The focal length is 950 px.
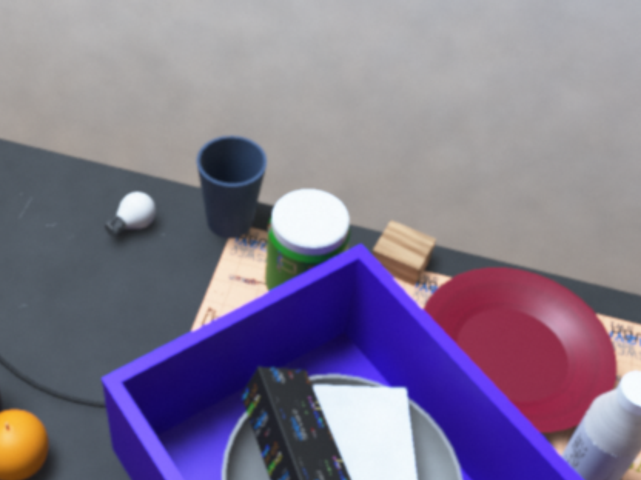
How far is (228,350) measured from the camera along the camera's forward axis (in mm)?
815

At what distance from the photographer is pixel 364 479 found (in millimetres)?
754

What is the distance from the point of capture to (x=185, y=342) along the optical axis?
30.37 inches

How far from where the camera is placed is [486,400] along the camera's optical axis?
30.46 inches

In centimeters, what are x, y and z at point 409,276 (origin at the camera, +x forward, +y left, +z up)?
(97.6, -8.8, -3.6)

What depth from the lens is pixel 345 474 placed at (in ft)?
2.36

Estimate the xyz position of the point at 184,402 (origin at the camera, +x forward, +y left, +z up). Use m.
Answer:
(0.831, 0.119, -0.143)

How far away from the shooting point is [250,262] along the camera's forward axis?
0.98 m

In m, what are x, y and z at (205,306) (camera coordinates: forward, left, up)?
(0.942, 0.114, -0.067)

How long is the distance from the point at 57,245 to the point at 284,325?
0.28 m

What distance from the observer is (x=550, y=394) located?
913mm

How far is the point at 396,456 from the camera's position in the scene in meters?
0.77

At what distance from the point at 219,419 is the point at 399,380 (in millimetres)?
167

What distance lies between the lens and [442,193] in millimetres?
1401
